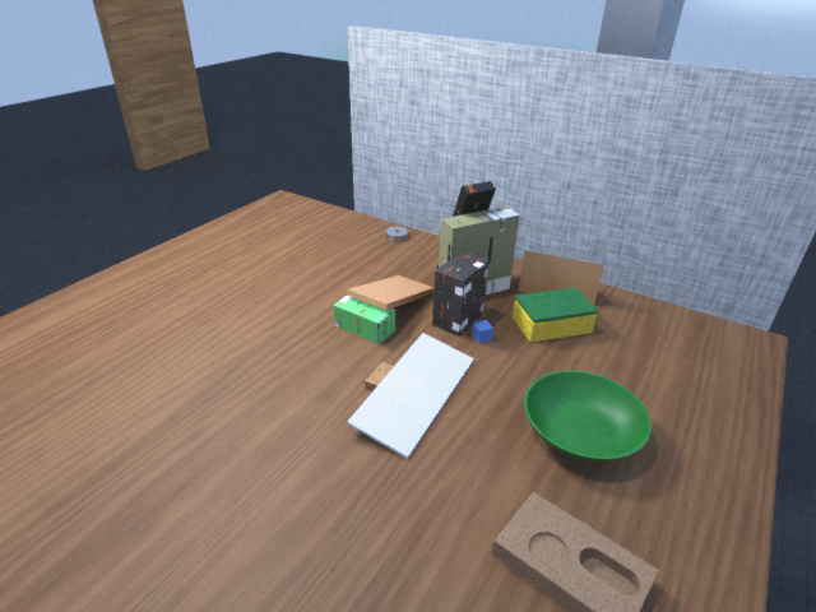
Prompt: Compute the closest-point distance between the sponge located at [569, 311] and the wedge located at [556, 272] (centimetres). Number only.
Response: 2.1

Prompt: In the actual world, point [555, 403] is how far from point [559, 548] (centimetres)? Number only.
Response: 18.9

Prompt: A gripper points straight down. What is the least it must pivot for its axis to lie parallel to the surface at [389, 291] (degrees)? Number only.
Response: 73

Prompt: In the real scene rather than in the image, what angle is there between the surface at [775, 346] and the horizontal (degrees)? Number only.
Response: 0

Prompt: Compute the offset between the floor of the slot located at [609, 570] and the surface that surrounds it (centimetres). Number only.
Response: 1.2

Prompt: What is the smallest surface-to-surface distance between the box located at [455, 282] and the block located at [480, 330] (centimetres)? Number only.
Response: 1.2

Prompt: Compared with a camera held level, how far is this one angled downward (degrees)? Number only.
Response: 34

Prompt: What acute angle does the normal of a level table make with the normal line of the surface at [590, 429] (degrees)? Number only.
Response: 0

